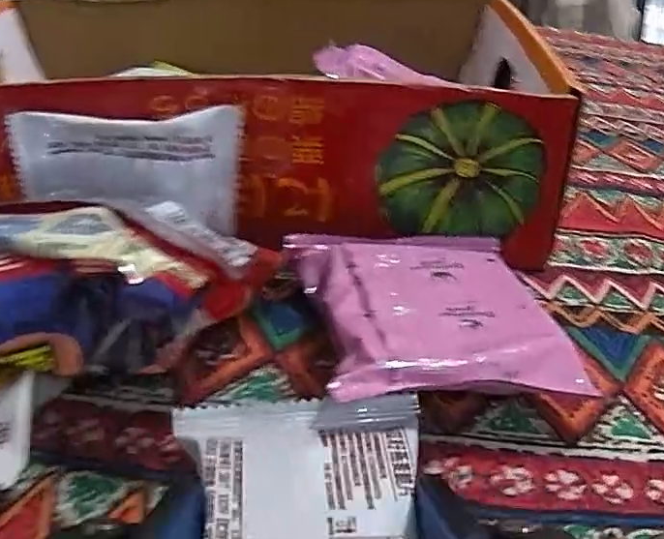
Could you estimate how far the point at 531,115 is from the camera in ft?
0.77

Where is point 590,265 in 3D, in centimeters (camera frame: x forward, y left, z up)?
(27.3, -10.2, 0.3)

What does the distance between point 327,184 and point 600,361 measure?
0.363 ft

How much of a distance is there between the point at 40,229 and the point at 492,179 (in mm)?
150

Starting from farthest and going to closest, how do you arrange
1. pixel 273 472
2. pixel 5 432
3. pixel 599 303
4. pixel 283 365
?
pixel 599 303 > pixel 283 365 > pixel 5 432 > pixel 273 472

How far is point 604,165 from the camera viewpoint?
1.190 feet

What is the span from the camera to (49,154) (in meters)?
0.24

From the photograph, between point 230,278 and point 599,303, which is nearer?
point 230,278

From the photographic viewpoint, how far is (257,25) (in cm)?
44.2

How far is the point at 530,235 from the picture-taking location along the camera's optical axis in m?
0.26

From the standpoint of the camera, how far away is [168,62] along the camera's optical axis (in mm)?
458

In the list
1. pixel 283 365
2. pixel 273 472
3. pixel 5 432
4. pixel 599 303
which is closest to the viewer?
pixel 273 472

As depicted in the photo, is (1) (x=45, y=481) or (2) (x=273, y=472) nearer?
(2) (x=273, y=472)

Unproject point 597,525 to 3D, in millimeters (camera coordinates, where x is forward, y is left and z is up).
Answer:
(162, -67, -63)

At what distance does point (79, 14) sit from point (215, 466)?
40.7cm

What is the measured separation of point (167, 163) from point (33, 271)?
7.3 cm

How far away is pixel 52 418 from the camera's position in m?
0.19

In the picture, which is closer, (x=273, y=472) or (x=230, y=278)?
(x=273, y=472)

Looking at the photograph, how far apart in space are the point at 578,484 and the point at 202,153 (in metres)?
0.15

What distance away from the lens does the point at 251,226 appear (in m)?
0.26

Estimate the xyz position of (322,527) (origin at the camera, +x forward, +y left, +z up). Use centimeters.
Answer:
(12.0, 0.1, -4.5)

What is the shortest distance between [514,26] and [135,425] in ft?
0.90

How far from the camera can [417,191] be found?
25.1 cm
